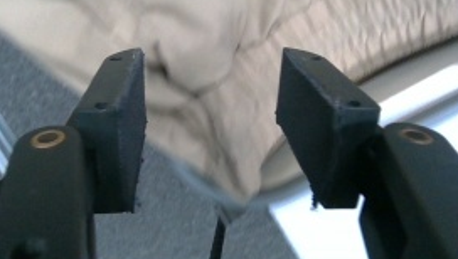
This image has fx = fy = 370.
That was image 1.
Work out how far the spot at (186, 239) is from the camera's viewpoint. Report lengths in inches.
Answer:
about 40.2in
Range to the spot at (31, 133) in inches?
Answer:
about 2.9in
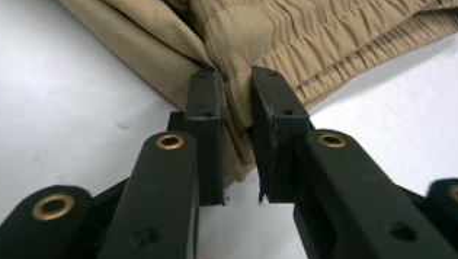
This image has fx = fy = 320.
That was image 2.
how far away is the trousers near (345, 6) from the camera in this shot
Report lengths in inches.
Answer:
about 5.6in
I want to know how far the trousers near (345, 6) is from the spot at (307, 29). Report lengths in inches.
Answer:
about 1.0in
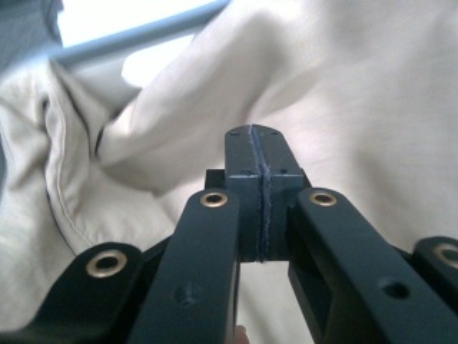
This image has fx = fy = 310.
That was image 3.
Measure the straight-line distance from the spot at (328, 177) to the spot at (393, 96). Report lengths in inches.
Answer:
about 2.8in
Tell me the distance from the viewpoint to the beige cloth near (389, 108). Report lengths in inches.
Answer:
about 8.2in
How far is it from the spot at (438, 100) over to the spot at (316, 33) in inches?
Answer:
about 3.7in
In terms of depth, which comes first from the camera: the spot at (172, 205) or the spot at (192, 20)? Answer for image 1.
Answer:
the spot at (192, 20)
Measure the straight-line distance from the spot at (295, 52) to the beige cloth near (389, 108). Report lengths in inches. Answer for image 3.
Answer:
about 3.0in
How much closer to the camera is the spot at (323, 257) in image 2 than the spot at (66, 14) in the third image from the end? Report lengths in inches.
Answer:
5.8in
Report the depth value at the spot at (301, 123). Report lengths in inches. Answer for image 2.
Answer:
about 3.2in
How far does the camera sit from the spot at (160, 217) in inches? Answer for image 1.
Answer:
about 39.5in
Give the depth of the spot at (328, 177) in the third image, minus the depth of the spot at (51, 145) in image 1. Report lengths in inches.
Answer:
5.7in
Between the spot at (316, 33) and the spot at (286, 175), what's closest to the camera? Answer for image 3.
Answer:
the spot at (286, 175)
